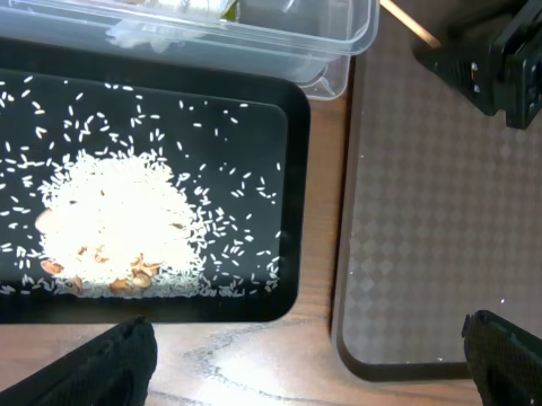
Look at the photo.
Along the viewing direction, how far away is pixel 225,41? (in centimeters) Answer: 23.7
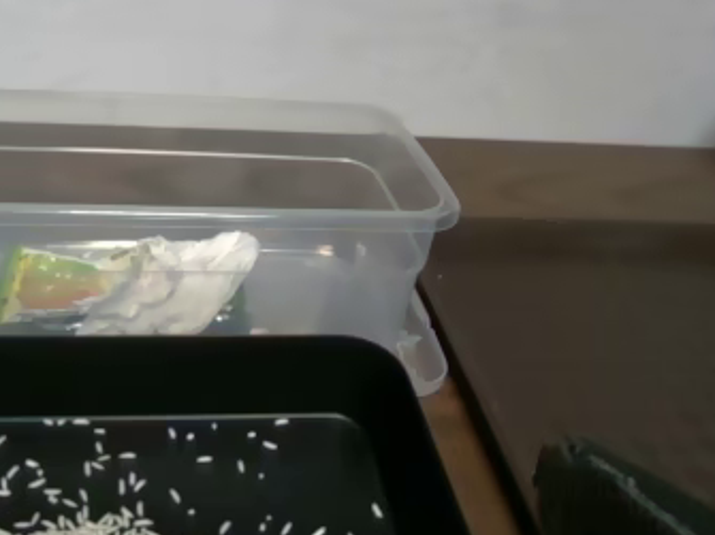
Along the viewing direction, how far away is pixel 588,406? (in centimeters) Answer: 37.3
